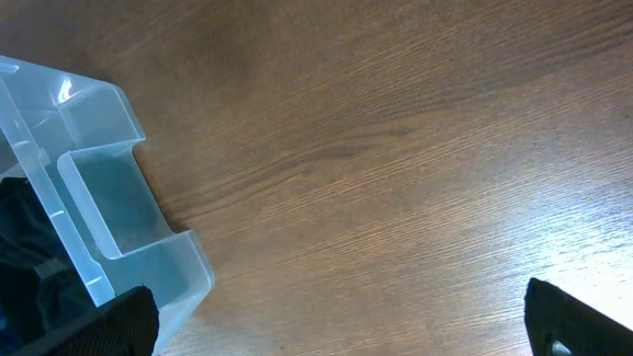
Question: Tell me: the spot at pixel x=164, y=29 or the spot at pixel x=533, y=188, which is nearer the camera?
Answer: The spot at pixel x=533, y=188.

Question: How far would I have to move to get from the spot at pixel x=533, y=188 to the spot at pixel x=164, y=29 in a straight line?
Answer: 36.7 cm.

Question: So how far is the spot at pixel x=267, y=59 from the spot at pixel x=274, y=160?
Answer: 9.3 cm.

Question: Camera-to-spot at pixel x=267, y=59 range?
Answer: 32.6 cm.

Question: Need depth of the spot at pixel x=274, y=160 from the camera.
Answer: 34.0 cm.

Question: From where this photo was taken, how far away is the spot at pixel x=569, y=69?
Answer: 27.2 cm.

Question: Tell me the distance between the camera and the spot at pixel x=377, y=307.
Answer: 34.1 cm.

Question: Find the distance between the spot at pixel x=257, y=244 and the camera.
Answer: 35.9 cm.

